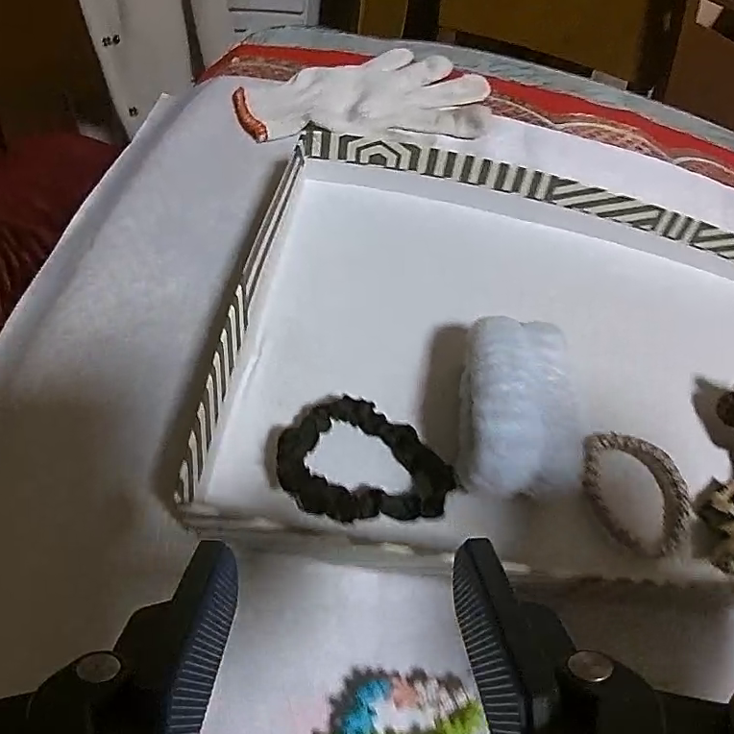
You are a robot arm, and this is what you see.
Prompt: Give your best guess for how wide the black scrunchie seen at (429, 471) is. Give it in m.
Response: 0.06 metres

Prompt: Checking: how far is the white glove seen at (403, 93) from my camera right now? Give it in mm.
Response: 395 millimetres

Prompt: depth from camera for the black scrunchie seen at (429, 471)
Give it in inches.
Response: 9 inches

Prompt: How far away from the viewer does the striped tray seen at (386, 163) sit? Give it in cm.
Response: 32 centimetres

